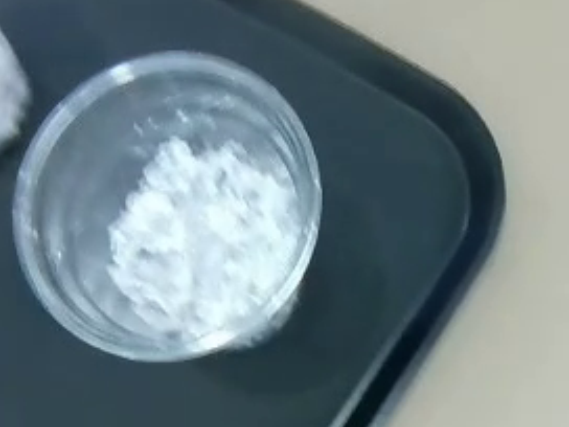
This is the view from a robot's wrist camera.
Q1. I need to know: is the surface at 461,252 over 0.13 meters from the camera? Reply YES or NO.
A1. YES

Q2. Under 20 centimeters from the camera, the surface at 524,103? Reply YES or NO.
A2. NO

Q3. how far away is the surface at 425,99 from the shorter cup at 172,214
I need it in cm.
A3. 11.9 centimeters

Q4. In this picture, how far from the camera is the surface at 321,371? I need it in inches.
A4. 11.9 inches

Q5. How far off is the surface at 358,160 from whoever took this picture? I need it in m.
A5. 0.324 meters

